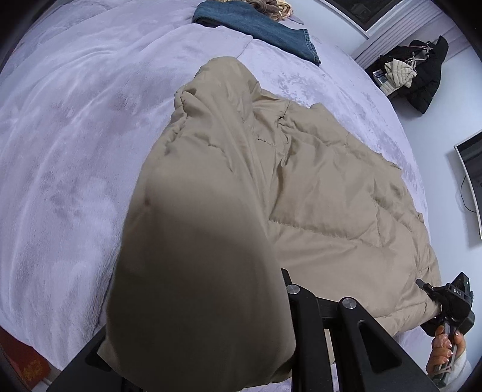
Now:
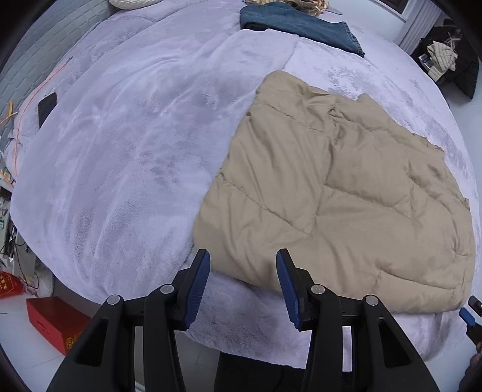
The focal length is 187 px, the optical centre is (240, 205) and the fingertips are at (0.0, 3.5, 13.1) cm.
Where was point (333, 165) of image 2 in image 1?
[283, 191]
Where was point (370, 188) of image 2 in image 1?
[331, 219]
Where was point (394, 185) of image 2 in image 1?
[359, 211]
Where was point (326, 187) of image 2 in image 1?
[272, 222]
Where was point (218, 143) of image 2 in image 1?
[129, 161]
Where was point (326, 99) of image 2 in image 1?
[275, 104]
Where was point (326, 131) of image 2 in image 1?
[276, 144]
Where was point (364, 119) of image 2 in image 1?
[320, 130]
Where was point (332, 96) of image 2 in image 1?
[283, 101]
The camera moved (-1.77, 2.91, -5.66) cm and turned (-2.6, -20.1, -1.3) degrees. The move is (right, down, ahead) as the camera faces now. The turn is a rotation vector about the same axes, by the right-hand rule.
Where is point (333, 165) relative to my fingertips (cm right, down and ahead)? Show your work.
Same point in image 1: (283, 191)
Lens distortion: too large to triangulate
Depth by eye ≈ 19.0 cm
Right of the camera ≈ 10.5 cm
Down from the camera ≈ -4.6 cm
Offset = (right, down, depth) - fingertips = (10.5, -4.6, 19.0) - (0.0, 3.5, 13.1) = (10.5, -8.1, 5.9) cm
Between the fingers? no
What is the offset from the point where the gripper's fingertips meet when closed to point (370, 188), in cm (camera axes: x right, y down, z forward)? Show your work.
Same point in image 1: (331, 219)
Lens distortion: too large to triangulate
Depth by eye ≈ 17.6 cm
Right of the camera ≈ 14.9 cm
Down from the camera ≈ -1.9 cm
Offset = (right, down, depth) - fingertips = (14.9, -1.9, 17.6) - (0.0, 3.5, 13.1) = (14.9, -5.4, 4.5) cm
Between the fingers? no
